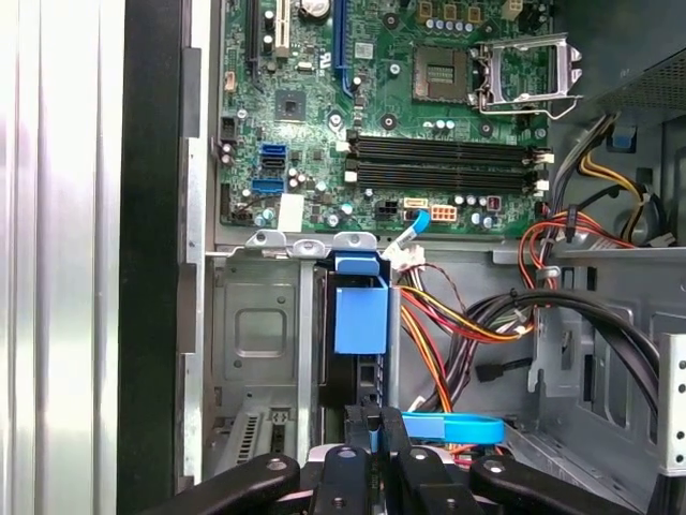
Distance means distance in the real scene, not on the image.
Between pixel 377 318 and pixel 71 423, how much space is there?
270 mm

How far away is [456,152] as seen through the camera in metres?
0.308

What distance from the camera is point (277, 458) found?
0.108 meters

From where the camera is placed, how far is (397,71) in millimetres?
307

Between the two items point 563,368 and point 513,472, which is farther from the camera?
point 563,368

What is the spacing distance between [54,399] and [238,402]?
5.23 inches

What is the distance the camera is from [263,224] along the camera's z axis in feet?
0.972

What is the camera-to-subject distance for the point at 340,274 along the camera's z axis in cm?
16.3

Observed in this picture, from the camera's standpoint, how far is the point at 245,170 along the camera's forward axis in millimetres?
297

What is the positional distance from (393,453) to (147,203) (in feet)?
0.364

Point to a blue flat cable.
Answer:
(457, 429)

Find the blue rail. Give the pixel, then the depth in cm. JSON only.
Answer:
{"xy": [360, 310], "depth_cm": 16.7}

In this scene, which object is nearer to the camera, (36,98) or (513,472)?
(513,472)

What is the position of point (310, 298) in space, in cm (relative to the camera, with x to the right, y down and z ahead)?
(-1.3, 1.4, 16.8)

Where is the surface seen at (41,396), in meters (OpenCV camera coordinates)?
(-0.218, 0.096, 0.303)

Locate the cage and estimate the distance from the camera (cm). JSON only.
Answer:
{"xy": [258, 342], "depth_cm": 31.4}

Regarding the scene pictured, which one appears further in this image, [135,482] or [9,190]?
[9,190]

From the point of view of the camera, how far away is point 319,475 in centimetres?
10.6

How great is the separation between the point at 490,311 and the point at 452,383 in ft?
0.183

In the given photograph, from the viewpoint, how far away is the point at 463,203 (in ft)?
1.019
